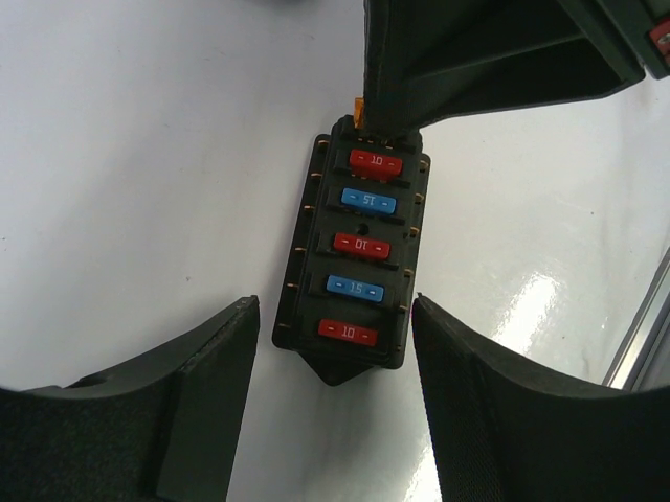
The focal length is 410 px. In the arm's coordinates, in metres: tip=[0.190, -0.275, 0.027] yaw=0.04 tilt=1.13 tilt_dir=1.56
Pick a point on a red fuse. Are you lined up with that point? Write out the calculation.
Red fuse: at (369, 164)
Spot straight below the gripper: (317, 303)
Error right in the picture ≈ 0.019 m
Error up in the picture ≈ 0.052 m
Picture right, in the arm's axes = (cos(yaw), sin(yaw)) = (cos(0.04), sin(0.04)) = (0.999, 0.040)
Picture up, in the arm's axes = (-sin(yaw), cos(yaw)) = (-0.040, 0.999)
Move = error right × picture right + error up × picture up = 0.019 × (0.999, 0.040) + 0.052 × (-0.040, 0.999) = (0.017, 0.053) m
Goal = tip + move = (0.190, -0.275) + (0.017, 0.053) = (0.207, -0.222) m
Length of the move = √(0.017² + 0.053²) = 0.056 m
Lined up (within 0.02 m)? 0.056 ≥ 0.02, so no
